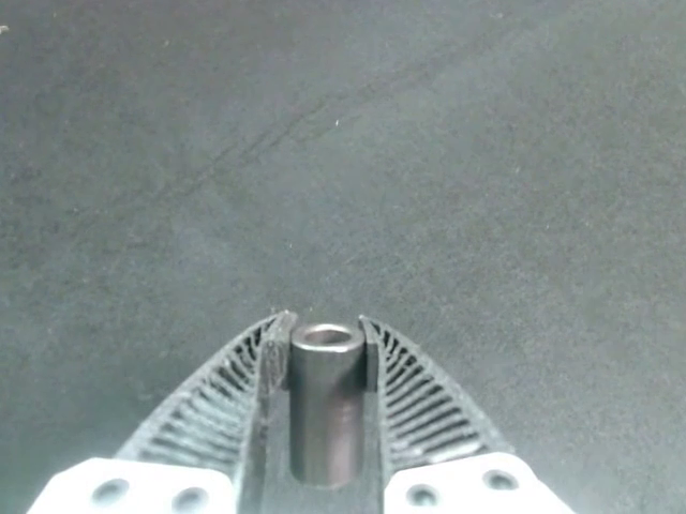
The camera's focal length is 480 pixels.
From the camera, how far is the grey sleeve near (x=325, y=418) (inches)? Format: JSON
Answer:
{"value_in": 4.9}
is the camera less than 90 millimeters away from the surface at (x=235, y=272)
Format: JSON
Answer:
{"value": false}
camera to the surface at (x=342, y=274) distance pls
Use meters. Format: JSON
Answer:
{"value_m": 0.218}
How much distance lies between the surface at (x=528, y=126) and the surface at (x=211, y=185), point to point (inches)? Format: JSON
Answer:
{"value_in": 6.7}
